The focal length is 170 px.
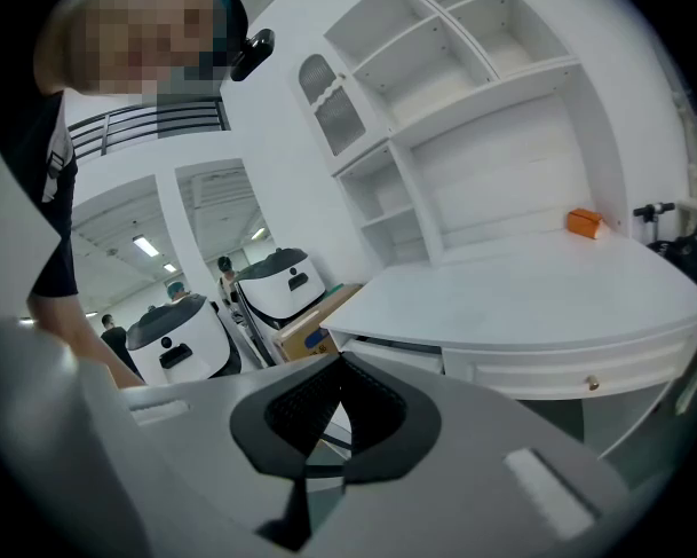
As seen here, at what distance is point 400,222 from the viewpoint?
0.82m

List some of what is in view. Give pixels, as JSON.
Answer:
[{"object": "desk", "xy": [529, 289]}]

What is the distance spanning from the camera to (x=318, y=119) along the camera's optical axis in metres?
0.57

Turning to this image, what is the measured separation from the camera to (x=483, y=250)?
0.54m

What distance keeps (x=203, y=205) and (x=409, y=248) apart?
3209 millimetres

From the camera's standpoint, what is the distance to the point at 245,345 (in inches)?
53.54

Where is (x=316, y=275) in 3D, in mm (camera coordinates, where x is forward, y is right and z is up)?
(1254, -234, 24)

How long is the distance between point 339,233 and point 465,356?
0.98m

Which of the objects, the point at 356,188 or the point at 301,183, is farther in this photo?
the point at 301,183

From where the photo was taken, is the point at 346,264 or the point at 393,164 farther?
the point at 346,264

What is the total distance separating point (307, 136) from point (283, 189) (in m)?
0.50

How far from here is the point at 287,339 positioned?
741mm

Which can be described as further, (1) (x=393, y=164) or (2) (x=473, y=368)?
(1) (x=393, y=164)

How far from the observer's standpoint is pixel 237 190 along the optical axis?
2505mm

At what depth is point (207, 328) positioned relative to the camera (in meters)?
0.71

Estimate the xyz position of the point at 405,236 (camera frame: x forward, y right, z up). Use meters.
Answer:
(0.835, 0.288, 0.211)

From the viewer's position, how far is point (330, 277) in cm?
138.3

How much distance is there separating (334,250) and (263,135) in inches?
48.09
